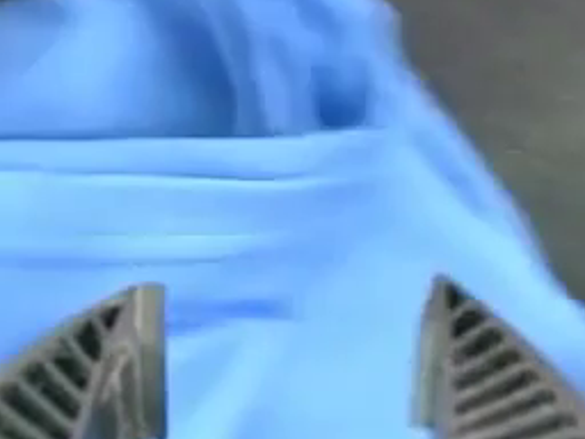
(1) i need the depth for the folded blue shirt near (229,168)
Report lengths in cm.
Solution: 22 cm
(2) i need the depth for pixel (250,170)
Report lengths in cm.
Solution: 22 cm
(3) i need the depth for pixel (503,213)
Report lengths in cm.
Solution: 22 cm
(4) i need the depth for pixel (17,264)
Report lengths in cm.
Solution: 23 cm
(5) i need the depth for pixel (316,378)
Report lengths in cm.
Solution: 22 cm
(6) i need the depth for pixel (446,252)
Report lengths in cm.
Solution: 22 cm
